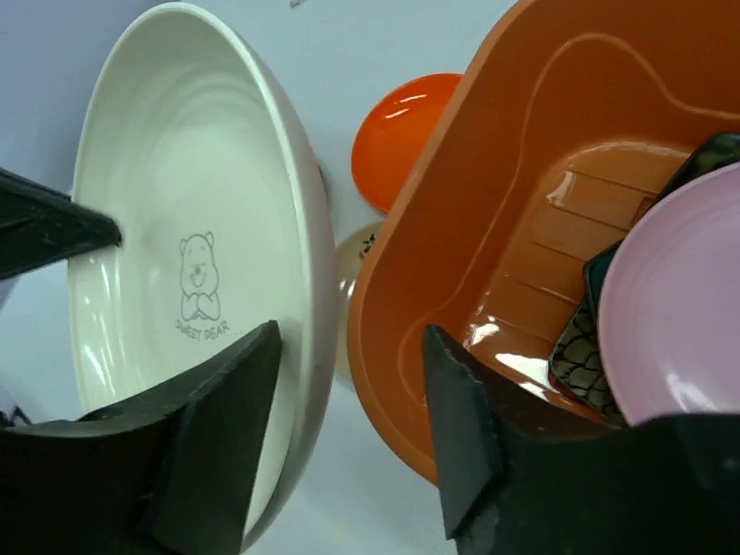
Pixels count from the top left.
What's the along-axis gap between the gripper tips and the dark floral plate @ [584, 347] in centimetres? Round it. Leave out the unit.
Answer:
7
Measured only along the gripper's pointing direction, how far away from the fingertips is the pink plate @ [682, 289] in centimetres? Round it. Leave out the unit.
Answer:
7
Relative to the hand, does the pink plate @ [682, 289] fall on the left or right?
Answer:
right
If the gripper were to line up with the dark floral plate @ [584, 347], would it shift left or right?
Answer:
right
